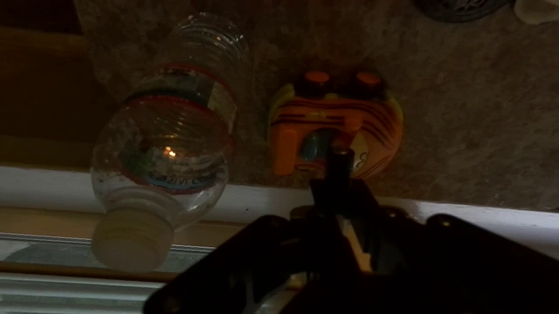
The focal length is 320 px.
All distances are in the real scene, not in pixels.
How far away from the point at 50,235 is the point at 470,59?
53.9cm

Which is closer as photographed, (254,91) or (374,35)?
(374,35)

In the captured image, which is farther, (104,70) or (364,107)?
(104,70)

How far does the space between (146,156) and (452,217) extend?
12.3 centimetres

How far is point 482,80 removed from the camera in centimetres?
28.3

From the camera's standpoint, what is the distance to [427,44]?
26.2cm

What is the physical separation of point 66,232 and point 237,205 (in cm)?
23.9

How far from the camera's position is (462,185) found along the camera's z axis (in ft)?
1.214

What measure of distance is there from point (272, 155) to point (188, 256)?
26.7cm

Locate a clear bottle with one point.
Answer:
[161, 148]

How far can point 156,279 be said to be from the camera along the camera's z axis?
396mm

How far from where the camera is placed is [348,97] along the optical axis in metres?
0.266

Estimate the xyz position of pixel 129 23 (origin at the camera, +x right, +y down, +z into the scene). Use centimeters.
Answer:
(-11.9, -10.7, 25.3)

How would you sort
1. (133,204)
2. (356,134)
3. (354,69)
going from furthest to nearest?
(354,69) → (356,134) → (133,204)

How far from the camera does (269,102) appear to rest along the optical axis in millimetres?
299

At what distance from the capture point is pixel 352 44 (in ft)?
0.863

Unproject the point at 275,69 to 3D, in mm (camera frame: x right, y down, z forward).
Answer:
(-4, -77, 278)

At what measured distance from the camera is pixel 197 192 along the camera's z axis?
0.143 metres

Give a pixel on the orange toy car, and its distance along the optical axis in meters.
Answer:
[380, 114], 0.254 meters
